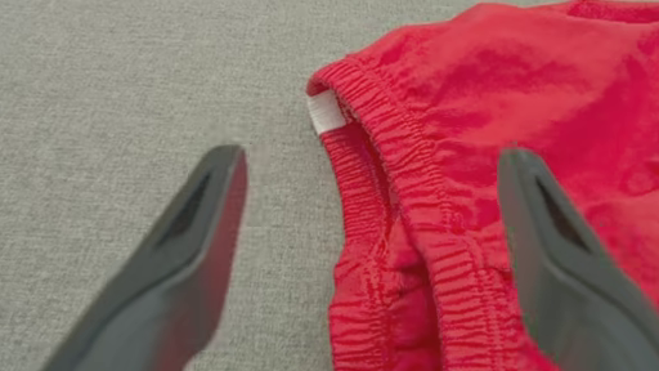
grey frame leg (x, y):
not found
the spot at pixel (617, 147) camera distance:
248 mm
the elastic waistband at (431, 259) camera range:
188 mm
